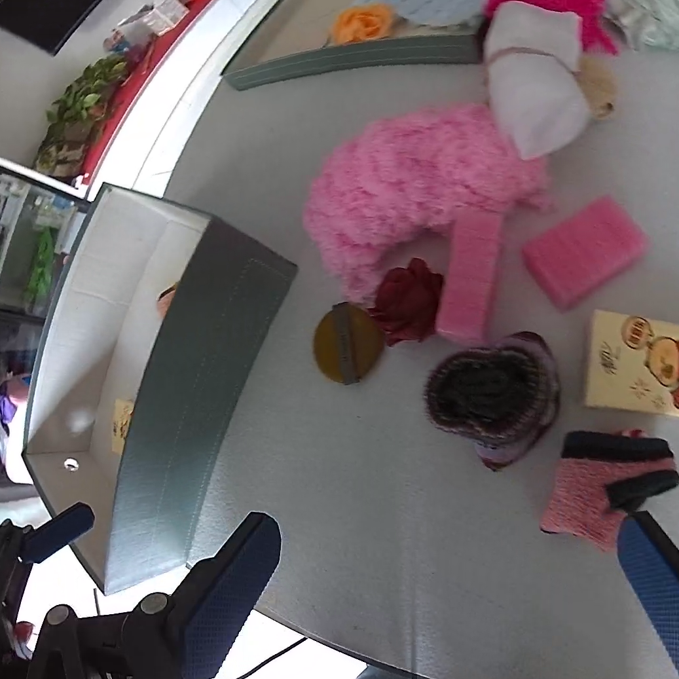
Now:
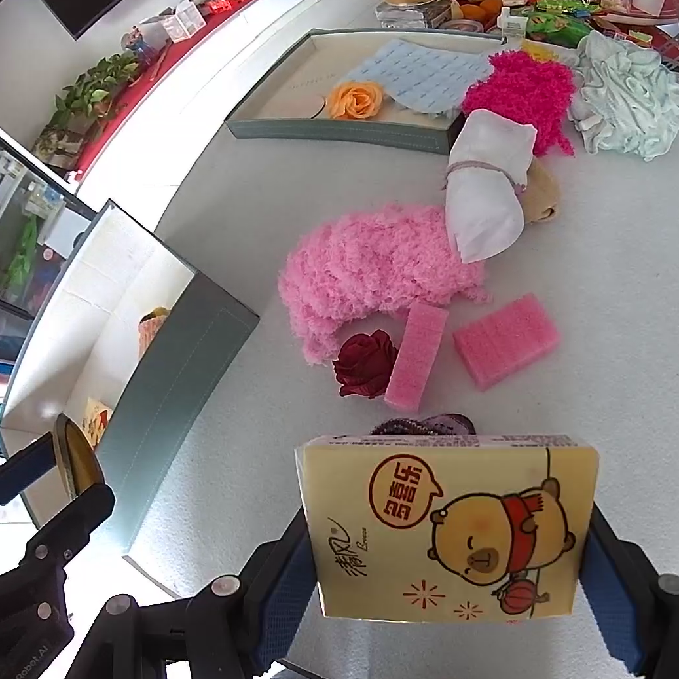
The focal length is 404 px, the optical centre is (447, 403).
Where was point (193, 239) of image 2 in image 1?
[204, 197]
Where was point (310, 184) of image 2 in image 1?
[326, 116]
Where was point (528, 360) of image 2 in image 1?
[614, 271]
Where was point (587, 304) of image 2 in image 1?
[668, 207]
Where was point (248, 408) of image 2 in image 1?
[285, 367]
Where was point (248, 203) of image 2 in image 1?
[260, 148]
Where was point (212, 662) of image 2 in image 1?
on the gripper
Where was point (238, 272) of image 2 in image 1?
[258, 220]
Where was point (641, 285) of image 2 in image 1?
out of view
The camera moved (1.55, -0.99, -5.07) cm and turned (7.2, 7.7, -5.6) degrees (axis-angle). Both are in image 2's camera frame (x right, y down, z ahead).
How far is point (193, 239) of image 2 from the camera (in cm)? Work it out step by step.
Same point in image 1: (204, 197)
Lens distortion: too large to triangulate
Depth ≈ 34.3 cm
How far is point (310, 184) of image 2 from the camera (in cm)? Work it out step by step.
Same point in image 1: (326, 116)
Lens distortion: too large to triangulate
Depth ≈ 34.0 cm
